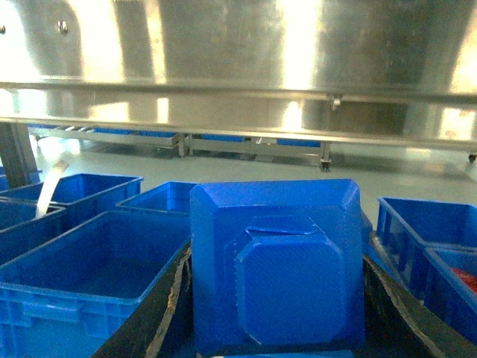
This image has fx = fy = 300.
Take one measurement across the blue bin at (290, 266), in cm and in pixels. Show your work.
Actual size ~ 4.3 cm
Endpoints: (193, 269), (361, 264)
Apparent size = sqrt((361 - 193)**2 + (269 - 264)**2) = 168 px
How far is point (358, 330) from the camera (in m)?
0.084
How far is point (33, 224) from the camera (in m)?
0.823
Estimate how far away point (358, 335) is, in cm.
8.7
